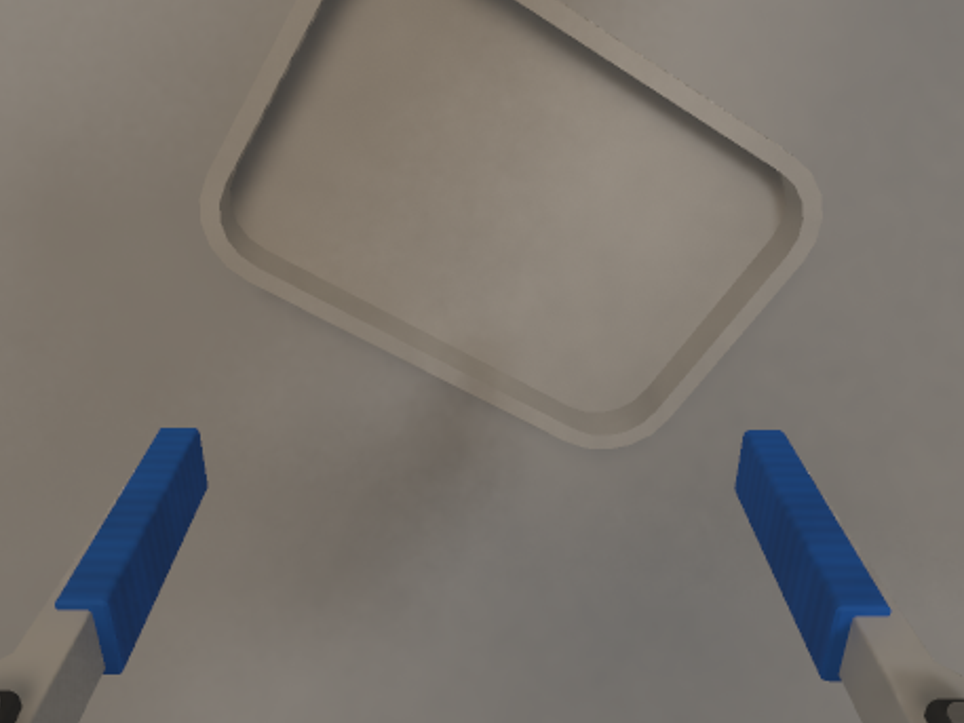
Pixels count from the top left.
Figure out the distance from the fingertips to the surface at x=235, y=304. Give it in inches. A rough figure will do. 8in
